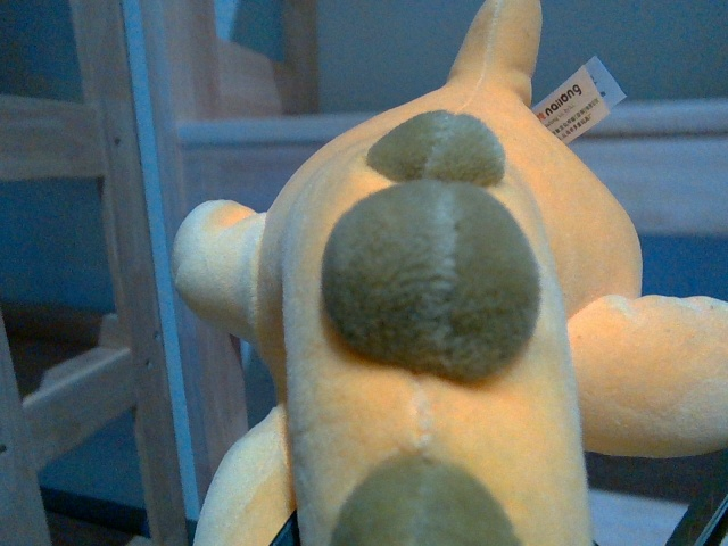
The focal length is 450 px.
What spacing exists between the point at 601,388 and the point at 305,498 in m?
0.084

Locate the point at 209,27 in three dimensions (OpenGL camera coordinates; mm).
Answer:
(-121, 197, -353)

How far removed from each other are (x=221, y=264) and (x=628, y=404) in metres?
0.117

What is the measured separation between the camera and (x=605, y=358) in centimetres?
11.3

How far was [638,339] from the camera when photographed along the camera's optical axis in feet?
0.373

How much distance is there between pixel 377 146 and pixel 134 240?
619 millimetres

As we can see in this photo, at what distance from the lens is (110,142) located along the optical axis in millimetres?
563

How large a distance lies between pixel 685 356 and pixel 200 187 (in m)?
0.319

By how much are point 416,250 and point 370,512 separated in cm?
3.0

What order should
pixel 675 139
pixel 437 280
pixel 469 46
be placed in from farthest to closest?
1. pixel 675 139
2. pixel 469 46
3. pixel 437 280

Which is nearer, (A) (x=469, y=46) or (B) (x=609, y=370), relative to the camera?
(B) (x=609, y=370)

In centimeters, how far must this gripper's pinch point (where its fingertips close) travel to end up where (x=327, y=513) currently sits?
4.6

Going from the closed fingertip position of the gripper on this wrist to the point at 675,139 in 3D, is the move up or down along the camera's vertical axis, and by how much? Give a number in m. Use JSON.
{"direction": "up", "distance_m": 0.095}

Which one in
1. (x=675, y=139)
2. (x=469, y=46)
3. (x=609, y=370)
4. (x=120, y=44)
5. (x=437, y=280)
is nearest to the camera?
(x=437, y=280)

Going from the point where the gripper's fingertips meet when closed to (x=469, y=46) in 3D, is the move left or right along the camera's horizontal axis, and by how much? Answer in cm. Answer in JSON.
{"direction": "right", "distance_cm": 3.2}

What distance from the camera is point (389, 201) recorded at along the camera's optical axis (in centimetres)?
5.8

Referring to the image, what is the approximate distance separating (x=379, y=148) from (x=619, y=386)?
88mm

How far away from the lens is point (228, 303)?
13.4cm

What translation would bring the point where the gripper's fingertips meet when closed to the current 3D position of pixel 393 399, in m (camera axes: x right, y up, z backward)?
(-0.004, 0.008, 0.045)

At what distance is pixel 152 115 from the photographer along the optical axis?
33.9 cm

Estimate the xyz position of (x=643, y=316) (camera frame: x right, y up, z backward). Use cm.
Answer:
(7.4, -1.0, -11.9)

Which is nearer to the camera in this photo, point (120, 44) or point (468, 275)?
point (468, 275)

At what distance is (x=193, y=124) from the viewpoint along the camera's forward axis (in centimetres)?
33.4

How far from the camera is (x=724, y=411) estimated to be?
10.8 cm

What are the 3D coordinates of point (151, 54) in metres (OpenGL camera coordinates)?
(-0.155, 0.164, -0.329)

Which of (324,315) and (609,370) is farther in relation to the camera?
(609,370)

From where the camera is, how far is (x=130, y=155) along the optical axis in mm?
587
